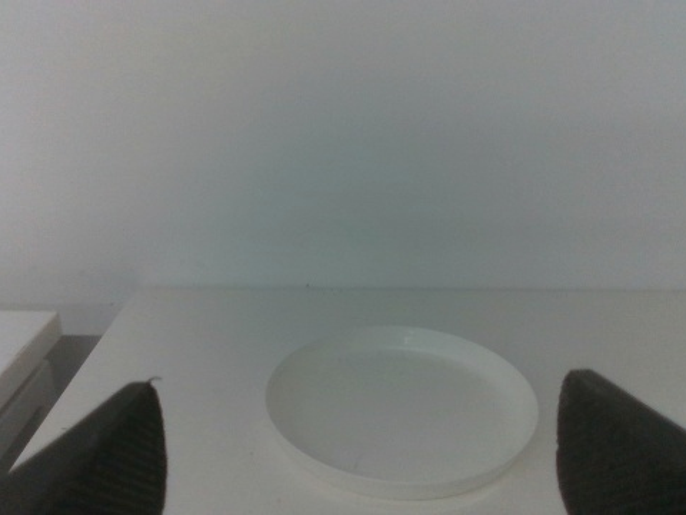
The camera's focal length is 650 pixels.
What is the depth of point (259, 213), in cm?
62.9
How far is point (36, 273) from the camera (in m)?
0.66
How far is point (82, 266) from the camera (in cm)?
65.3
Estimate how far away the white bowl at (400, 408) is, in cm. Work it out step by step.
True size ≈ 18.0 cm
Opposite edges: (267, 413), (538, 413)
Size in pixels = 538 − 267 = 271 px
Distance = focal length × true size / size in pixels = 650 × 18.0 / 271 = 43.2 cm
